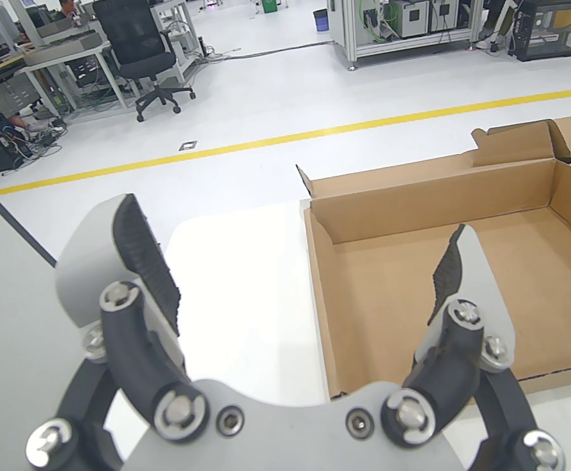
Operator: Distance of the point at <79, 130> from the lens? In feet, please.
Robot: Approximately 10 feet.
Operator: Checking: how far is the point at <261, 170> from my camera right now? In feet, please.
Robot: Around 6 feet.
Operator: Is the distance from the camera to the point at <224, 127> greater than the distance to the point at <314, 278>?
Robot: yes
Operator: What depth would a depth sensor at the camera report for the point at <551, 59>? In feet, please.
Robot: 7 feet.
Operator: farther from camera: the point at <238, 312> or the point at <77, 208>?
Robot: I'd go with the point at <77, 208>.
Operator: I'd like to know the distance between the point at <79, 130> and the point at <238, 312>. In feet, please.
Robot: Best guess: 12 feet.
